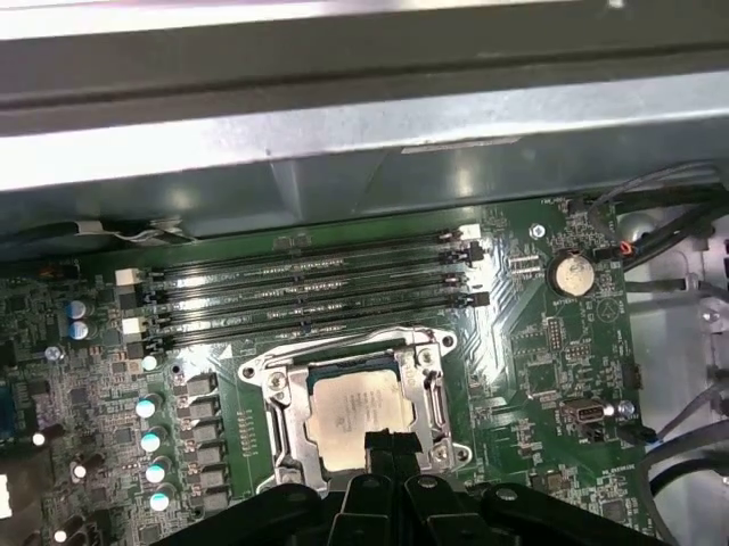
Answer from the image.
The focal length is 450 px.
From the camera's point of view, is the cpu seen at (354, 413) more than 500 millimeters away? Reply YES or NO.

NO.

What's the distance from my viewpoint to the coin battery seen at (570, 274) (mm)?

220

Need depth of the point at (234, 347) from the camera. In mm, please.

208

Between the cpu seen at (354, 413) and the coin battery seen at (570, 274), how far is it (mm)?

124

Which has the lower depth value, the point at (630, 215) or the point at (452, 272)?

point at (452, 272)

